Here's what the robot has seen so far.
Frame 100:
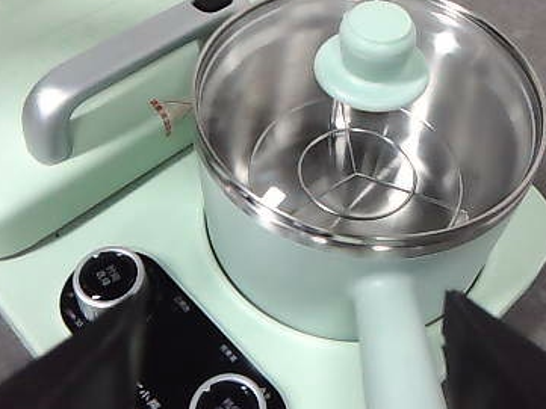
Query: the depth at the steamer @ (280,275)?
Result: The camera sees the steamer @ (280,275) at a depth of 296 millimetres.
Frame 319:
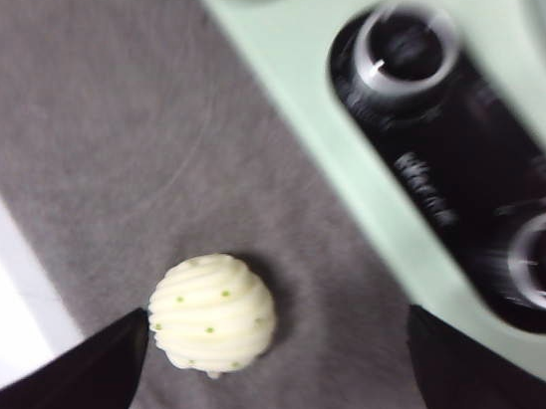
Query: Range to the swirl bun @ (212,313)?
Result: The distance from the camera to the swirl bun @ (212,313) is 190 millimetres.
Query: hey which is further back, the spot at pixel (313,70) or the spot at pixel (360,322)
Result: Between the spot at pixel (313,70) and the spot at pixel (360,322), the one lying at greater depth is the spot at pixel (360,322).
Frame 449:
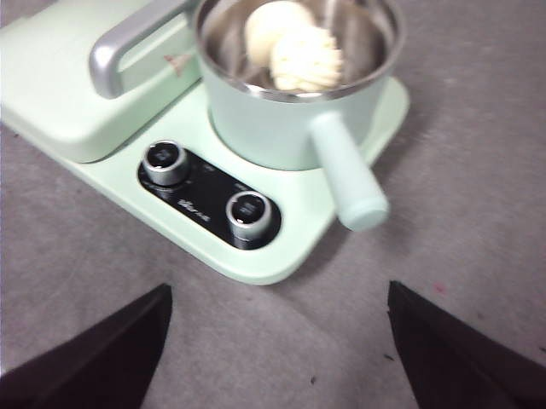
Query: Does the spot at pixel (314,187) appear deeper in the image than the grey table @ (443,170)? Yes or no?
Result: no
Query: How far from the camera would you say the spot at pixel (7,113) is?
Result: The estimated depth of the spot at pixel (7,113) from the camera is 332 millimetres.
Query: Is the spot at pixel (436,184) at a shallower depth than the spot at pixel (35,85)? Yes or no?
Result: no
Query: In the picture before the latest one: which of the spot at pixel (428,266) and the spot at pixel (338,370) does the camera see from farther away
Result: Of the spot at pixel (428,266) and the spot at pixel (338,370), the camera is farther from the spot at pixel (338,370).
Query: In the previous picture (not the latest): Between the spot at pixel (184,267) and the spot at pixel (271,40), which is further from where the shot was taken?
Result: Measured from the camera, the farther of the spot at pixel (271,40) and the spot at pixel (184,267) is the spot at pixel (184,267).
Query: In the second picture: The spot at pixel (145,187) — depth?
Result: The spot at pixel (145,187) has a depth from the camera of 231 millimetres.
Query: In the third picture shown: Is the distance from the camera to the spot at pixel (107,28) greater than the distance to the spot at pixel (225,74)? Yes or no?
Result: yes
